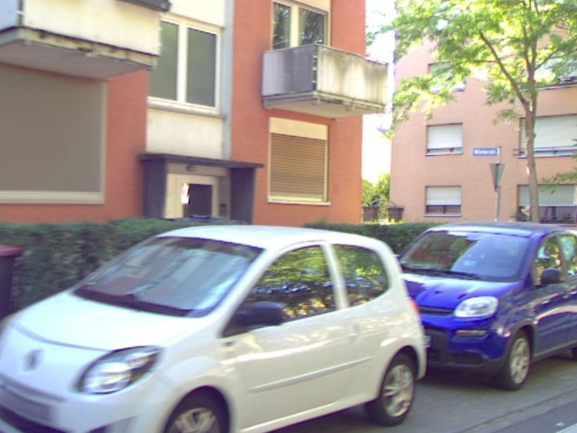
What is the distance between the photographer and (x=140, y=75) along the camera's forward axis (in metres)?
13.1

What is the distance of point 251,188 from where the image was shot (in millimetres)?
14773

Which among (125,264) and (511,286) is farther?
(511,286)

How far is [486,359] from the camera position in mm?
7826

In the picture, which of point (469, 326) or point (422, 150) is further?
point (422, 150)

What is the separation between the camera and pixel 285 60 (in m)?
15.5

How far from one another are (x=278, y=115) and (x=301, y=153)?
105 cm

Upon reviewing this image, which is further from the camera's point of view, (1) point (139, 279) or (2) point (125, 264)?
(2) point (125, 264)

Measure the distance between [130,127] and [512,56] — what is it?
24.1 m

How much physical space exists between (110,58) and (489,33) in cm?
2229

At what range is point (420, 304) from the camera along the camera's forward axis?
6.76m

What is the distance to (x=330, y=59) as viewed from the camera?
15357 mm

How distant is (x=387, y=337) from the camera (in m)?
6.29

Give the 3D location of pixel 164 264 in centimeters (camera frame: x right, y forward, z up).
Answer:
(-87, 553, -33)

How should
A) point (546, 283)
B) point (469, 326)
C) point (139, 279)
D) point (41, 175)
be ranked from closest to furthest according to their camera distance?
1. point (139, 279)
2. point (469, 326)
3. point (546, 283)
4. point (41, 175)

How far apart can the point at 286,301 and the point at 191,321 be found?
138cm

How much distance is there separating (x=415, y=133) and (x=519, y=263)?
112 ft

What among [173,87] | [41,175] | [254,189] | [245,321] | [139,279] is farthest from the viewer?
[254,189]

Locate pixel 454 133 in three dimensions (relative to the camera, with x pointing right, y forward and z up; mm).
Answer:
(7538, 40373, 3781)

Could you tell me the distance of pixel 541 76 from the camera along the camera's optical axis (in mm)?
34697

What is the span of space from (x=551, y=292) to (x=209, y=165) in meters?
7.29

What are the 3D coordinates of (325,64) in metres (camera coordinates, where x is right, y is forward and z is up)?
(0.63, 15.28, 2.71)

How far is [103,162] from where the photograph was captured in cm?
1250
